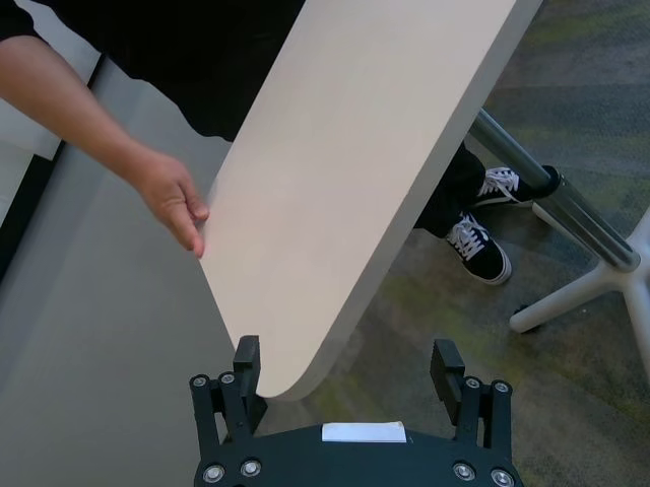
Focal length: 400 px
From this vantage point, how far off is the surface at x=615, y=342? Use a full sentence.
The surface at x=615, y=342 appears at a camera distance of 778 millimeters.
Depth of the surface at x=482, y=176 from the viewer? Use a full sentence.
The surface at x=482, y=176 sits 1024 millimeters from the camera.
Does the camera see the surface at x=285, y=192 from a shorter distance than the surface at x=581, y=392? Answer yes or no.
yes
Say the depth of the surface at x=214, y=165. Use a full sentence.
The surface at x=214, y=165 sits 1348 millimeters from the camera.
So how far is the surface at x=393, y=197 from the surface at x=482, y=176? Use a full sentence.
A straight line from the surface at x=393, y=197 to the surface at x=482, y=176 would be 908 millimeters long.
